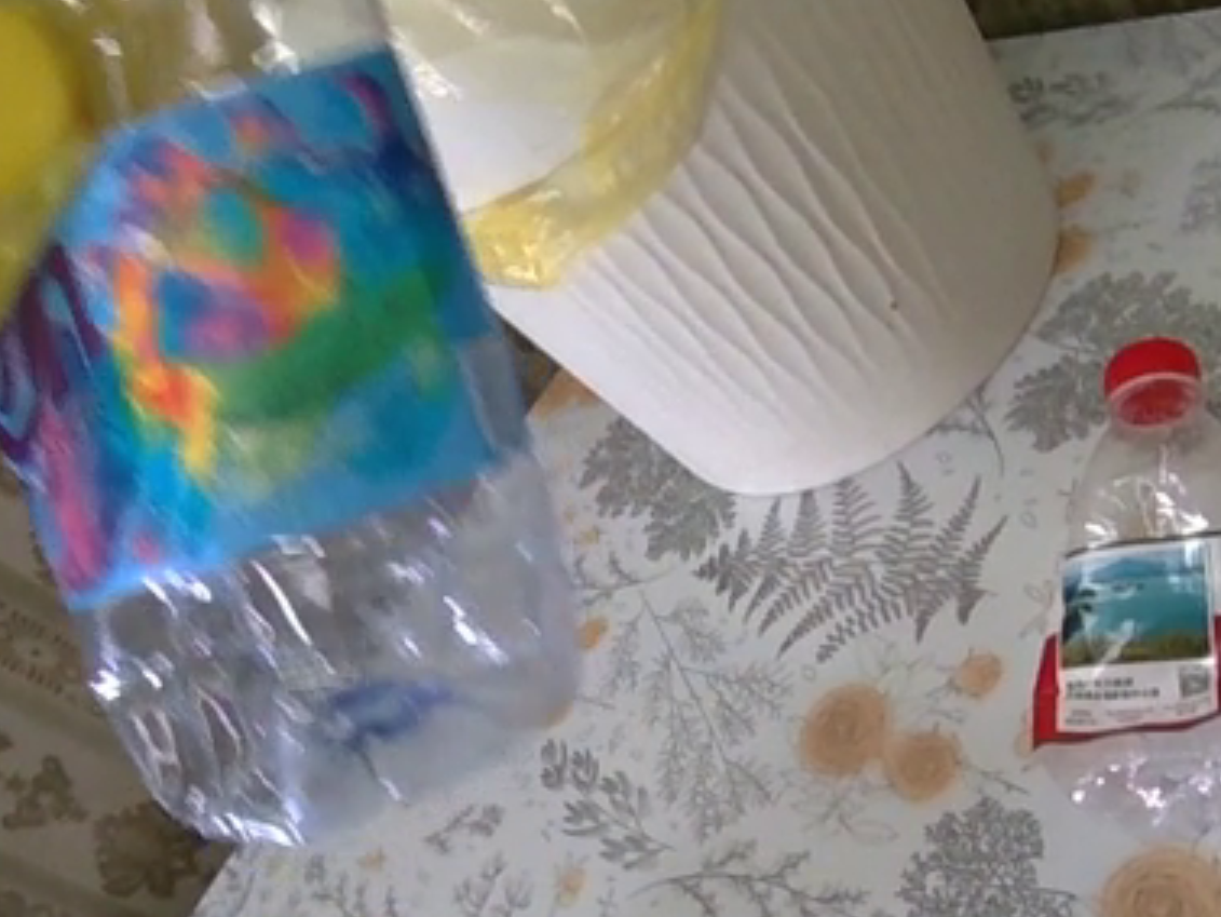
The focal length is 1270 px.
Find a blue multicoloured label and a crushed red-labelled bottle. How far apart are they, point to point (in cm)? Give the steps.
Blue multicoloured label: pixel (225, 374), depth ≈ 13.8 cm
Crushed red-labelled bottle: pixel (1190, 643), depth ≈ 38.4 cm
Gap in the image plane ≈ 21.7 cm
Depth gap = 38.4 - 13.8 = 24.6 cm
Distance = √(gap in the image plane² + depth gap²) = √(21.7² + 24.6²) = 32.8 cm
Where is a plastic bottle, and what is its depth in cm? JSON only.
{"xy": [296, 529], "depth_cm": 14.2}
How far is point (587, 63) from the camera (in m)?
0.401
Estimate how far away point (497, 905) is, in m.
0.575
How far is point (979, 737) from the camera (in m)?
0.455
